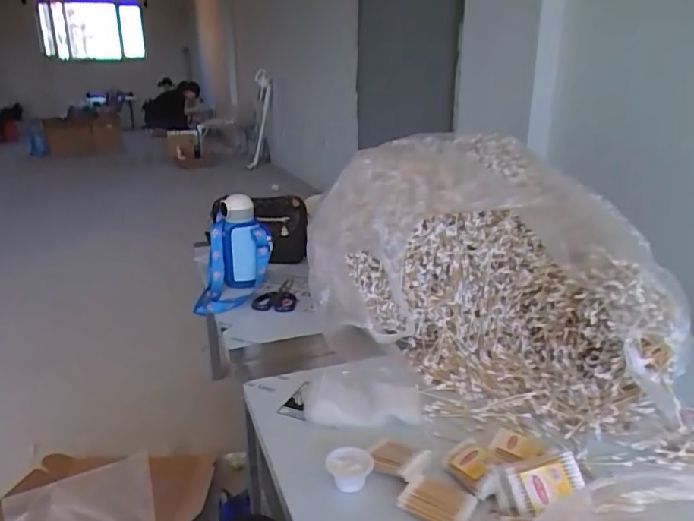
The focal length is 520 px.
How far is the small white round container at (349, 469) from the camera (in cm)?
62.3
